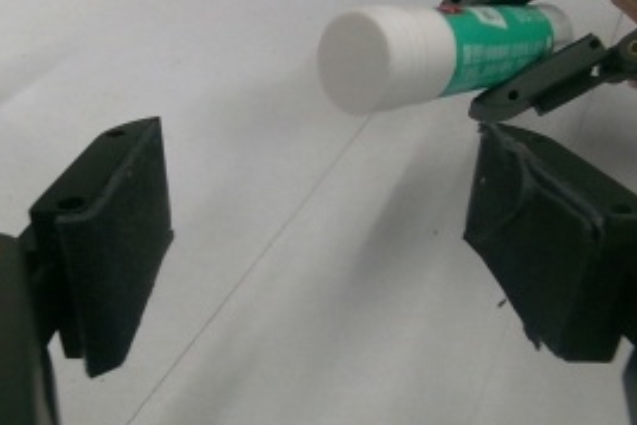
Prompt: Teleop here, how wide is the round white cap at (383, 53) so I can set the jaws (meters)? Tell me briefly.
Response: The width of the round white cap at (383, 53) is 0.024 m.

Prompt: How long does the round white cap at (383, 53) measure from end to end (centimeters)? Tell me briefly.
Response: The longest side of the round white cap at (383, 53) is approximately 3.5 cm.

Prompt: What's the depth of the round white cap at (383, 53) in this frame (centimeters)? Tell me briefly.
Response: Measured from the camera, the round white cap at (383, 53) is 12.2 cm away.

